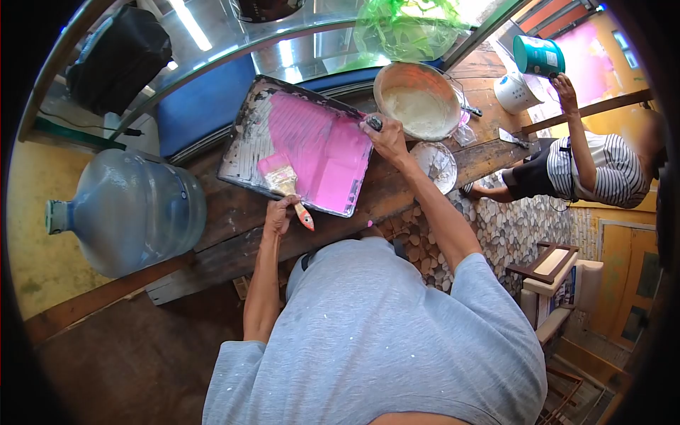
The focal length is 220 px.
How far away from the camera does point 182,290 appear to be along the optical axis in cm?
58.7

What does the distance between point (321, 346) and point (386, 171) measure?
0.537m

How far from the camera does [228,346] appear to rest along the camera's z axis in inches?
10.39

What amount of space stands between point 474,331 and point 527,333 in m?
0.074

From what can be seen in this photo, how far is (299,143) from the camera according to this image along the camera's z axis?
0.531 m

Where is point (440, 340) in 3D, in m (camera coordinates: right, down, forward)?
(0.114, 0.142, 0.203)

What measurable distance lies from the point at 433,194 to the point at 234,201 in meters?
0.528

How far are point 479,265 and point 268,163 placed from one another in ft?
1.593

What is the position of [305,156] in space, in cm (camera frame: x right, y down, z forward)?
(-9.3, -15.6, 54.2)

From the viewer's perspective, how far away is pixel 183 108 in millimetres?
483

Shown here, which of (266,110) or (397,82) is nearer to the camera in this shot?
(266,110)

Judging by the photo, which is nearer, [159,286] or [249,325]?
[249,325]

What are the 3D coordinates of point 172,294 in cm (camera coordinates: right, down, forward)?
(-61.0, 27.8, 57.7)

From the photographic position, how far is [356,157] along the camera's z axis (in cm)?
57.7

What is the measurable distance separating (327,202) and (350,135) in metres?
0.199

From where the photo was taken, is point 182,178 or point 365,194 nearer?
point 182,178

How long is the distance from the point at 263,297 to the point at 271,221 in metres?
0.169

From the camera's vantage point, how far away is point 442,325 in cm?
25.9

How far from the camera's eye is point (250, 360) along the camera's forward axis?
0.229m

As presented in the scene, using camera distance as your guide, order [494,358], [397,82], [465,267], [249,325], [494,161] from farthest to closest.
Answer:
[494,161], [397,82], [249,325], [465,267], [494,358]

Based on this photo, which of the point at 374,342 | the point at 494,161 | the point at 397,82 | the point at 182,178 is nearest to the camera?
the point at 374,342

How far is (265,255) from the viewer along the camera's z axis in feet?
1.413

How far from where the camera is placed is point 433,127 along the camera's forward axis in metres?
0.554
